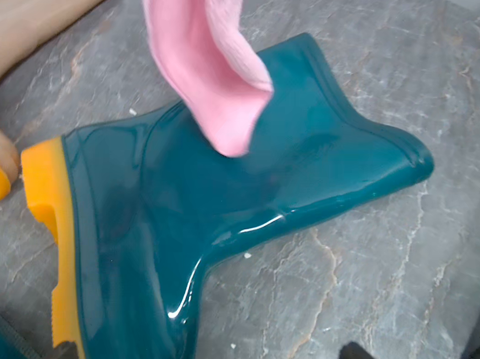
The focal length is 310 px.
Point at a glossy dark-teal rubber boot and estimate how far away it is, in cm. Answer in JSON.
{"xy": [149, 206], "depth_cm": 19.9}
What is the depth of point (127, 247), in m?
0.175
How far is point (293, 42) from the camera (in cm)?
30.0
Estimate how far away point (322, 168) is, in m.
0.228
